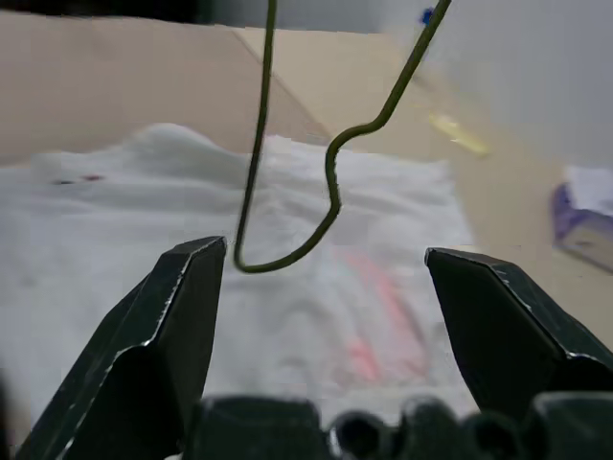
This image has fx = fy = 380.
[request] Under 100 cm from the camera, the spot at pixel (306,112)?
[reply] yes
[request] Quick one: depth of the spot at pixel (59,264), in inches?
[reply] 10.8 in
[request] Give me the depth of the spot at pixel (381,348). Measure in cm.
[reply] 29.5 cm
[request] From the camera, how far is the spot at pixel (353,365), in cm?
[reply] 28.0 cm
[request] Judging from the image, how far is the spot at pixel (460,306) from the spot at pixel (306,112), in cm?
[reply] 49.2 cm
